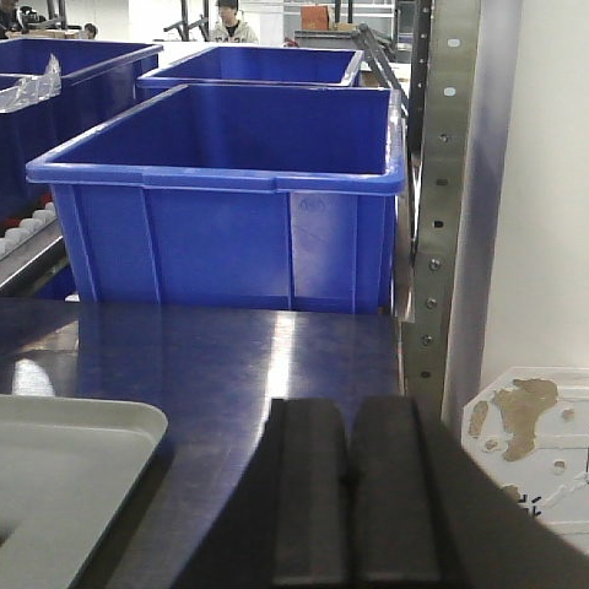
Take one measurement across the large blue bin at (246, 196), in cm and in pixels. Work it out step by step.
Actual size: about 31.5 cm
Edge pixels: (53, 191), (396, 201)
Size in pixels = sqrt((396 - 53)^2 + (201 - 191)^2) = 343 px
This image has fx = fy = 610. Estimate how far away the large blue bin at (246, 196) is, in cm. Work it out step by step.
Distance from the camera = focal length * actual size / size in pixels = 610 * 31.5 / 343 = 56.0 cm
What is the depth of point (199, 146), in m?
0.97
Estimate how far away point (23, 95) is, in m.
0.78
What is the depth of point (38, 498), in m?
0.33
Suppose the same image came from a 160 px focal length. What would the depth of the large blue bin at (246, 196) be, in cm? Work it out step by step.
Distance from the camera = focal length * actual size / size in pixels = 160 * 31.5 / 343 = 14.7 cm
